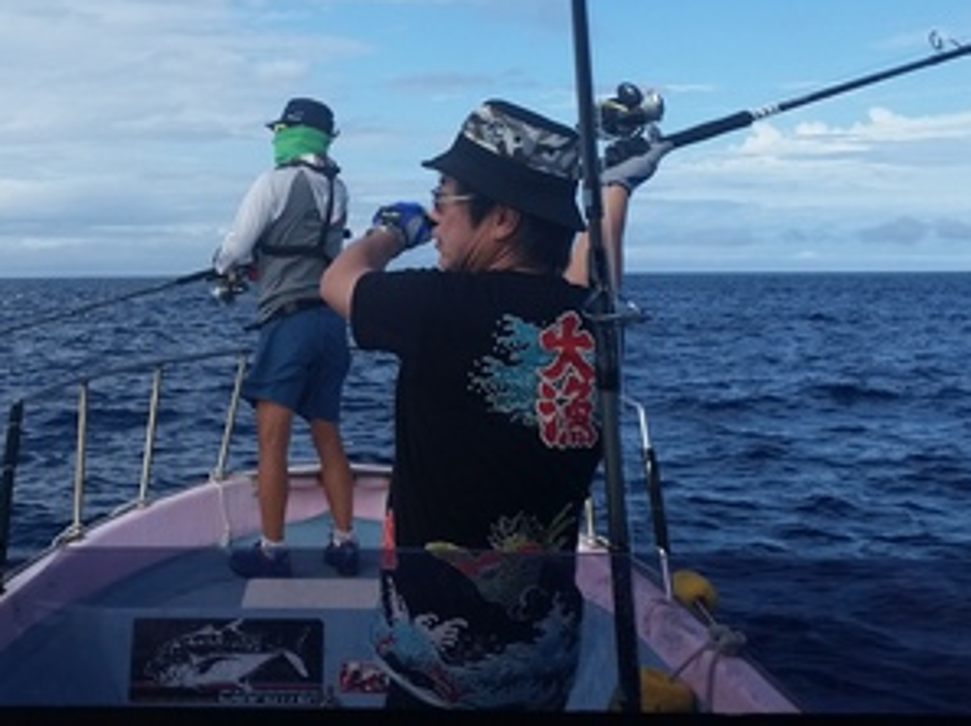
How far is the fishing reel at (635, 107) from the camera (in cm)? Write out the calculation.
Opposite edges: (596, 109), (665, 109)
Physical size ≈ 17.4 cm
Size in pixels = 665 - 596 = 69 px
Focal length ≈ 1480 px
Depth = focal length × physical size / size in pixels = 1480 × 17.4 / 69 = 373.2 cm
